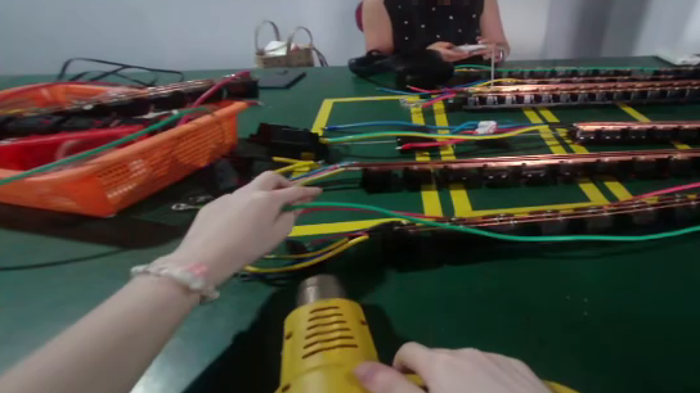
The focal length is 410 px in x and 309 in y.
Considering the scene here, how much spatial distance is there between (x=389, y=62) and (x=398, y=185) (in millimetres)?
508

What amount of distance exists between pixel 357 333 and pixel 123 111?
1.894 feet

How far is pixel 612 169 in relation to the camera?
0.484m

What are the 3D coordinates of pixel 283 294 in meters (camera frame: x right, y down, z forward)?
(-0.054, 0.118, 0.416)

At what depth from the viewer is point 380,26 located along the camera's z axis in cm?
118.5

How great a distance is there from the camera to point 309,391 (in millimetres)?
253

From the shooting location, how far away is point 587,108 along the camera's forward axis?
71.8 centimetres

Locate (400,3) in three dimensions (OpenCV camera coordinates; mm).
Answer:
(145, -741, 1166)

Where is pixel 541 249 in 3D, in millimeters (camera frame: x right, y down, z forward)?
(186, 71, 378)

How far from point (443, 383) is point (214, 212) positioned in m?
0.243

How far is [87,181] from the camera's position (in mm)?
544

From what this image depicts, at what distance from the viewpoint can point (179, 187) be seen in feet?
2.018

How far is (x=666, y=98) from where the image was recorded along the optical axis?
0.684 meters

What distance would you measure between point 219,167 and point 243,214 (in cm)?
24.9

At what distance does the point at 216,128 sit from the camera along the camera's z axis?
2.161 feet

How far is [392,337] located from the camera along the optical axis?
1.139 ft

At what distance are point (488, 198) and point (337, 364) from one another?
0.323 metres
